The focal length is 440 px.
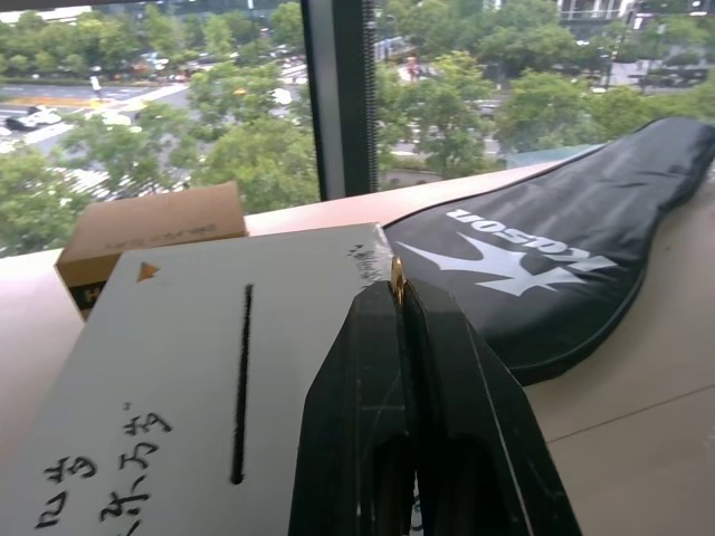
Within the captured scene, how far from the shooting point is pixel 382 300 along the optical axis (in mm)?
85

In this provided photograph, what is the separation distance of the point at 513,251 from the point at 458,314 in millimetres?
257

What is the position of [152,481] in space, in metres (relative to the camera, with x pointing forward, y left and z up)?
(0.101, 0.048, -0.049)

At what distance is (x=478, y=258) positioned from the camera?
314mm

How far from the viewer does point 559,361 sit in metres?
0.26

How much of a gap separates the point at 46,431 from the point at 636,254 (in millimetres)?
342

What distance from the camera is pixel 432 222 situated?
0.36 m

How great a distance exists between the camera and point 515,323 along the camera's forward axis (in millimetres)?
266

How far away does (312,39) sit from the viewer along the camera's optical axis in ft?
2.36

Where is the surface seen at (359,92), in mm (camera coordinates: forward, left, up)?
(732, 1, 298)

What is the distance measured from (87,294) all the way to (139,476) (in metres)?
0.20

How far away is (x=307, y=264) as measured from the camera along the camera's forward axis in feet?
0.54

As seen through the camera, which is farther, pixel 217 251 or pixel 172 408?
pixel 217 251

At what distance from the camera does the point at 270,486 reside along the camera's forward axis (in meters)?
0.10

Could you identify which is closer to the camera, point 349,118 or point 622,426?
point 622,426

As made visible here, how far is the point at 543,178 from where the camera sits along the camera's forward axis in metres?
0.40

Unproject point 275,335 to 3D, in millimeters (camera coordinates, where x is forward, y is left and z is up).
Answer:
(136, 26, -20)

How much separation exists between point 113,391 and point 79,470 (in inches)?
0.97

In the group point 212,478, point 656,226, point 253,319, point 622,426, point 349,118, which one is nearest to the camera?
point 212,478

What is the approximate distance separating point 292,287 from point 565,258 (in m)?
0.22

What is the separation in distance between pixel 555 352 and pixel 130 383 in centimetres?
22.4

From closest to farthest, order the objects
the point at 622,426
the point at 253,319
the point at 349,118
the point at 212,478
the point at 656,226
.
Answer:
1. the point at 212,478
2. the point at 253,319
3. the point at 622,426
4. the point at 656,226
5. the point at 349,118

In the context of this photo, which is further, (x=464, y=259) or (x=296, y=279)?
(x=464, y=259)
